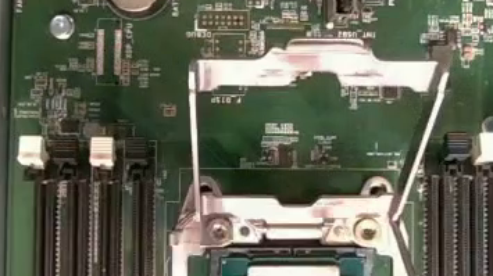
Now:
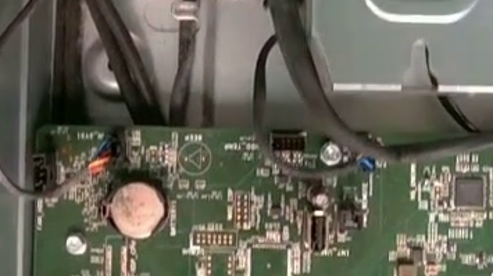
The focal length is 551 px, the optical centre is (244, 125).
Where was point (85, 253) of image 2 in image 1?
[73, 37]
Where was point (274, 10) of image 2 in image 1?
out of view
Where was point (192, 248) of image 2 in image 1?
[197, 31]
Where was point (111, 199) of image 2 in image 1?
out of view
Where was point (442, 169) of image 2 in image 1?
out of view
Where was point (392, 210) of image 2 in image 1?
out of view
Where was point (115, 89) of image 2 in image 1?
out of view
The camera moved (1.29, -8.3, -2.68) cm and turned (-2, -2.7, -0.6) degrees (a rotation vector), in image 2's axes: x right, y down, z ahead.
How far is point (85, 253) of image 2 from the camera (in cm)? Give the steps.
Same point in image 1: (73, 37)
Lens distortion: small
Corrected for the turn = (73, 37) rotated by (2, 2.7, 0.6) degrees = (101, 17)
Disparity in y = 17 − 253 = -236 px
Pixels from centre = 17 − 125 = -108 px
Depth = (focal length × move down − pixels from centre × move ahead) / disparity = (551 × (-8.3) − (-108) × (-2.68)) / (-236) = (-4573.3 − 289.44) / (-236) = -4862.74 / (-236) = 20.6 cm
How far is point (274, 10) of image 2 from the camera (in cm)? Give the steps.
Same point in image 1: out of view, so can't triangulate
Estimated depth ≈ 13.3 cm
